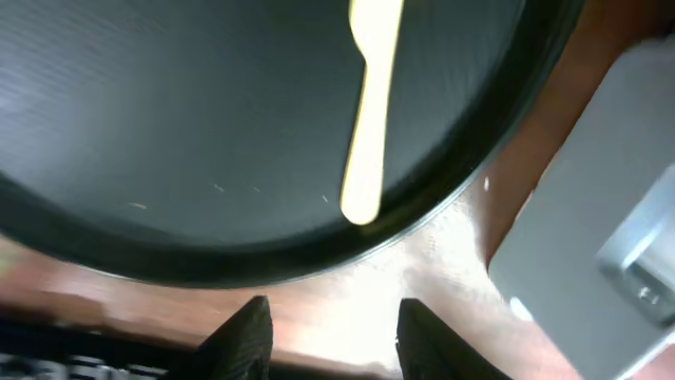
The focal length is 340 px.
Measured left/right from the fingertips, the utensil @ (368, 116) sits 18 mm to the right.
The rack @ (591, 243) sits 146 mm from the gripper's fingertips.
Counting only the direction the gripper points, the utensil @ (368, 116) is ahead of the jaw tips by 120 mm.
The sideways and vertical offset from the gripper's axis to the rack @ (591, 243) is 126 mm to the right and 23 mm down.
